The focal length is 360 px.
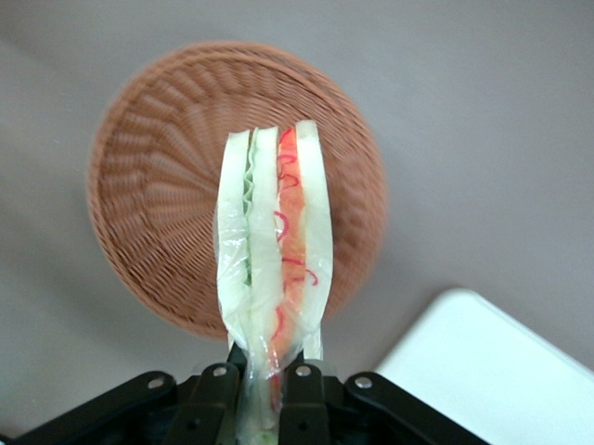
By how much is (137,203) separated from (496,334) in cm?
42.8

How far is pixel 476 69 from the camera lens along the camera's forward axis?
351 mm

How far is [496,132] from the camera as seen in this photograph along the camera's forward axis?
0.362m

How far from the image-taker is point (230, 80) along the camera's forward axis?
1.130 feet

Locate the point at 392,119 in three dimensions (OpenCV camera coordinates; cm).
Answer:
(9.5, -11.1, 36.8)

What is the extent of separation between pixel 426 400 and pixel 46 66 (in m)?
0.576

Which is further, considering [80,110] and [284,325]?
[80,110]

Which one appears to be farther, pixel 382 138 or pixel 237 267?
pixel 382 138

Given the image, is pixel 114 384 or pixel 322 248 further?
pixel 114 384

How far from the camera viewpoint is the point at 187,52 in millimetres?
316

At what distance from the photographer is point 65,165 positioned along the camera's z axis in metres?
0.408

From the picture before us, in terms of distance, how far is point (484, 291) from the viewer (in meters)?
0.401

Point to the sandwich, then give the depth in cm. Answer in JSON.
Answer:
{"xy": [274, 251], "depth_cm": 14.5}

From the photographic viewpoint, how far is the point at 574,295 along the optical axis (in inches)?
15.51

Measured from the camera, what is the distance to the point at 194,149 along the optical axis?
0.380m

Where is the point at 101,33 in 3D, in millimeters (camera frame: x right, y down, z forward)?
(-206, -202, 373)

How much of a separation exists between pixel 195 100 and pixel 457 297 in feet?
1.156

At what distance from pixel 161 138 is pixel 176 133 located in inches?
0.67
